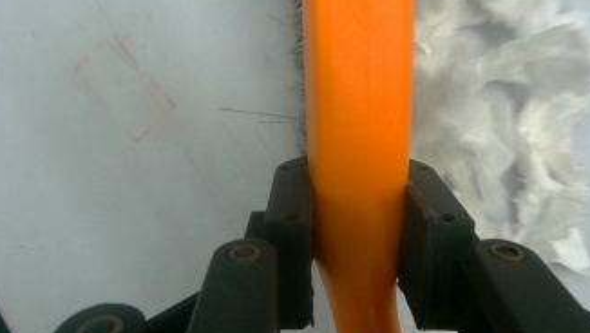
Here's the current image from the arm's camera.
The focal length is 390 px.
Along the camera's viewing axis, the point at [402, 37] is 3.1 inches out.
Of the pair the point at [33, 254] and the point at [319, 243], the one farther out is the point at [33, 254].
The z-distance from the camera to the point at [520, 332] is 2.0 inches.
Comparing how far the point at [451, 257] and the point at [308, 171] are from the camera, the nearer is the point at [451, 257].
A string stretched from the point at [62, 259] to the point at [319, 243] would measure 5.5 inches.
